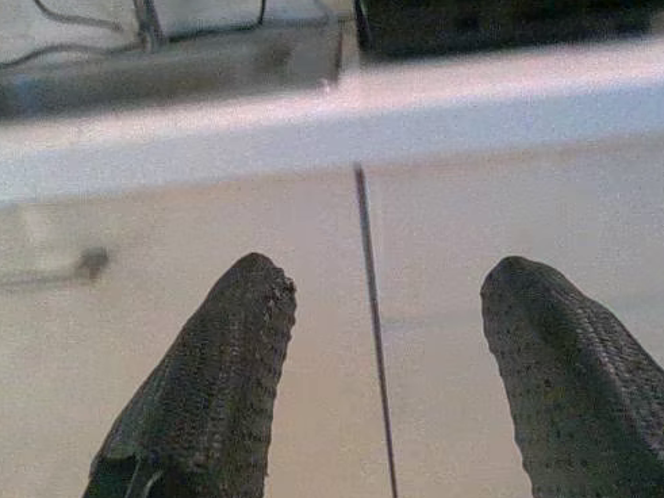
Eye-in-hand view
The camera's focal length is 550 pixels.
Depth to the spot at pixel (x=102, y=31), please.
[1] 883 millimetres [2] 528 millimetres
1
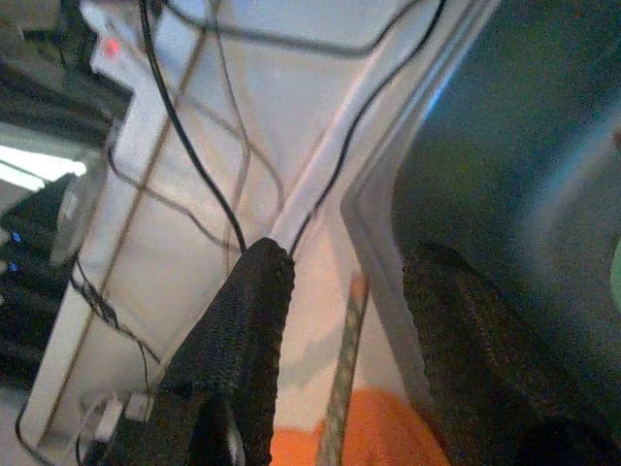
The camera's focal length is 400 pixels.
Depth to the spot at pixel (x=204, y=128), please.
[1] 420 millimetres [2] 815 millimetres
1
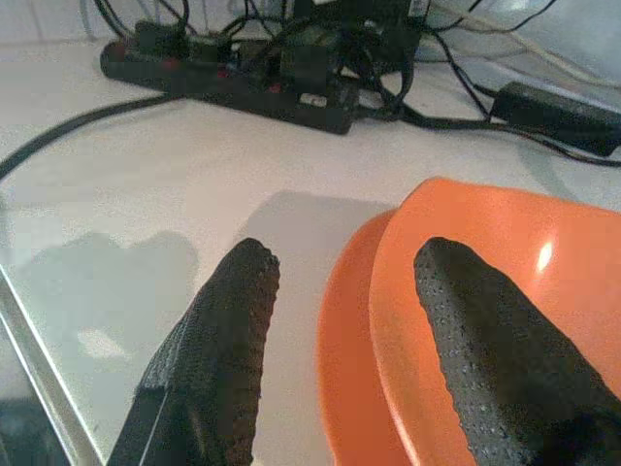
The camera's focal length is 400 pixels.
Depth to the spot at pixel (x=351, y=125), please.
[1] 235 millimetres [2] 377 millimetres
2
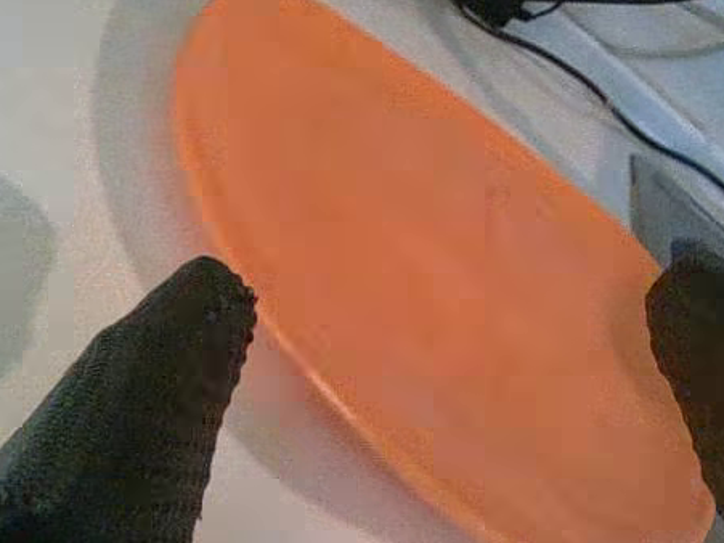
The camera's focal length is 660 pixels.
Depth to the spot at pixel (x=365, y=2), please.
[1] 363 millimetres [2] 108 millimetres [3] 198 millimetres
1
